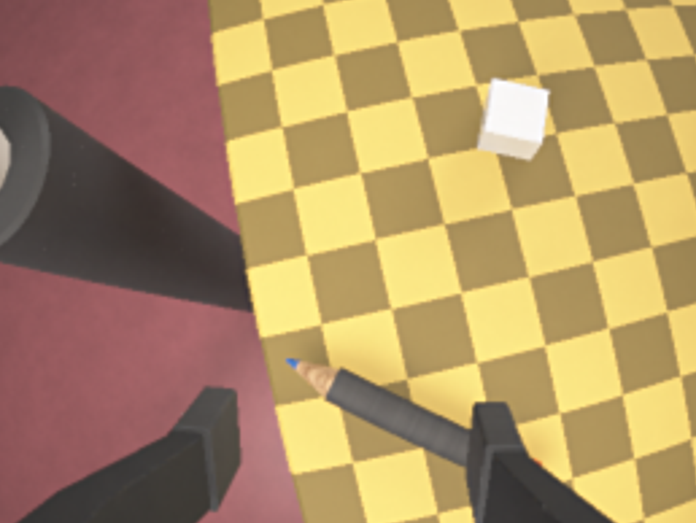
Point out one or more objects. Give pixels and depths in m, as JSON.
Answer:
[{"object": "cube", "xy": [513, 119], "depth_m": 0.217}, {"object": "marker", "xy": [387, 411], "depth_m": 0.215}]

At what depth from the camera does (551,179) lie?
0.776 feet

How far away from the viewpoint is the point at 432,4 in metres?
0.253

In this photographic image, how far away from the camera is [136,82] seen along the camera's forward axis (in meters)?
1.128

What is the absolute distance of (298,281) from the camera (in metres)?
0.241

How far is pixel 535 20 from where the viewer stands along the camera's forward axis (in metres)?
0.248

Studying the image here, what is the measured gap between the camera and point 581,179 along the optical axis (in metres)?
0.235

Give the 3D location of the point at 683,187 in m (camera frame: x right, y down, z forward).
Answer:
(0.156, -0.035, 0.230)

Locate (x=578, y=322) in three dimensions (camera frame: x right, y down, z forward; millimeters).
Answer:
(98, 26, 227)

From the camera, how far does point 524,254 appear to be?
0.765 feet

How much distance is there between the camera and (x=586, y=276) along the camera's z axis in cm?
22.9
